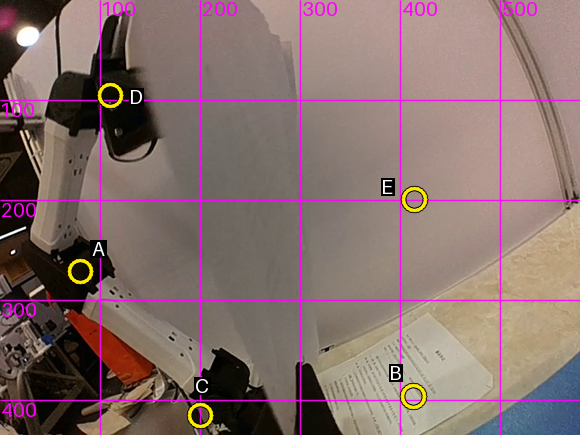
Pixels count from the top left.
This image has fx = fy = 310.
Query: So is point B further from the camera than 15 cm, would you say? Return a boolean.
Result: True
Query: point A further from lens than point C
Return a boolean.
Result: False
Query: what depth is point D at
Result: 18.9 cm.
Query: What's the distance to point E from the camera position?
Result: 53.8 cm.
